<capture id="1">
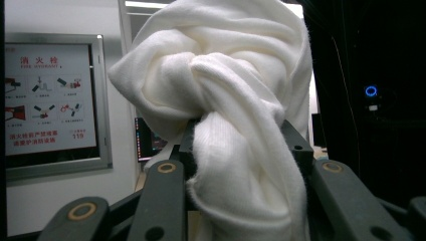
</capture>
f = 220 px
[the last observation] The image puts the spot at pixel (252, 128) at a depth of 83 mm.
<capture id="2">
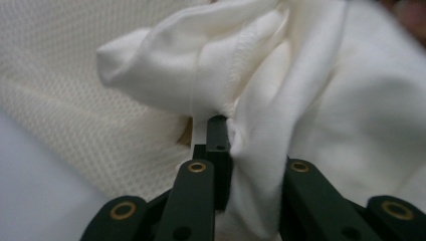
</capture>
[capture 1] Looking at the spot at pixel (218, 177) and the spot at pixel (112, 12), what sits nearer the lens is the spot at pixel (218, 177).
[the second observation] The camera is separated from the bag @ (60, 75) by 160 mm.
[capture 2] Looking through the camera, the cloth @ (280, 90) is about 85 mm away.
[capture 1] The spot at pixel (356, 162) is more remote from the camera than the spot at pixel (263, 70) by 1320 mm.
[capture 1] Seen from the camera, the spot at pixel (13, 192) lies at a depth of 1125 mm.
